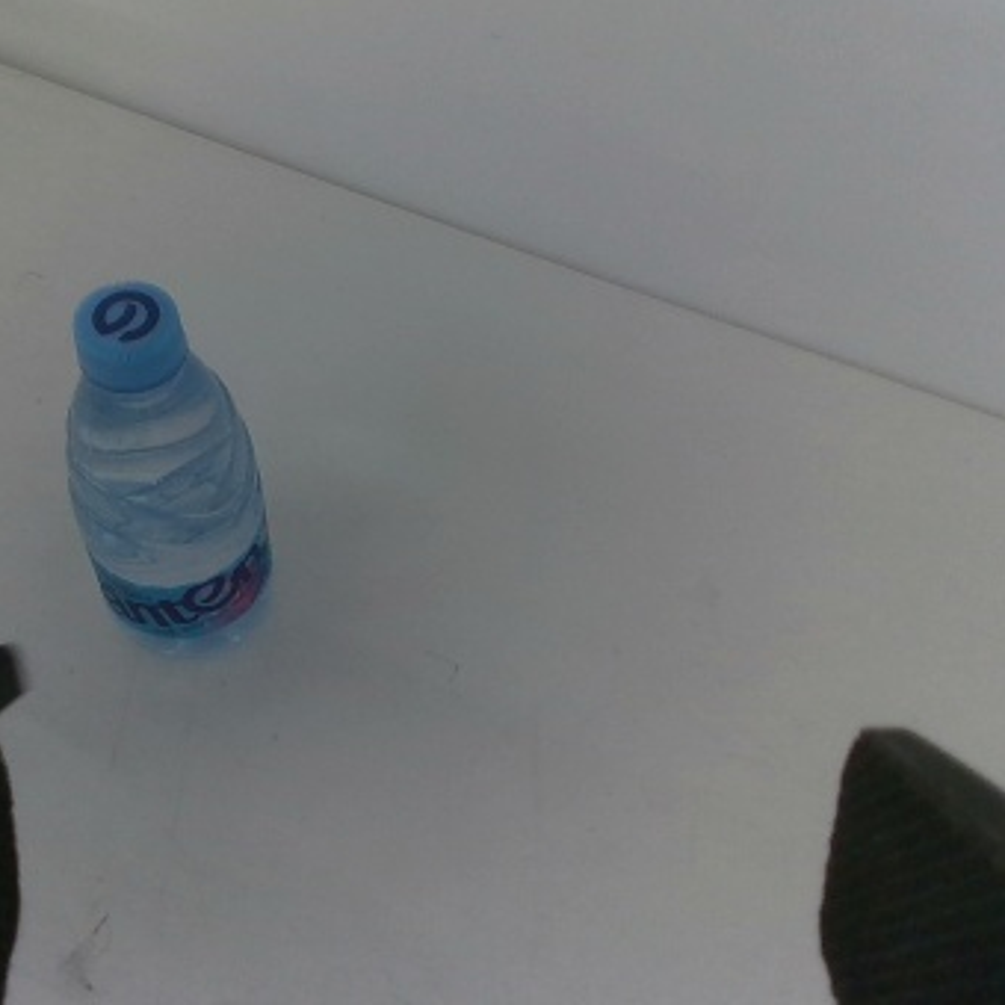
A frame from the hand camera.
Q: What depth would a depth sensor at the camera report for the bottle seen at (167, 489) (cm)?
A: ~43.2 centimetres
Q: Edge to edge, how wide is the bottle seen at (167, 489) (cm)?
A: ~6.1 centimetres
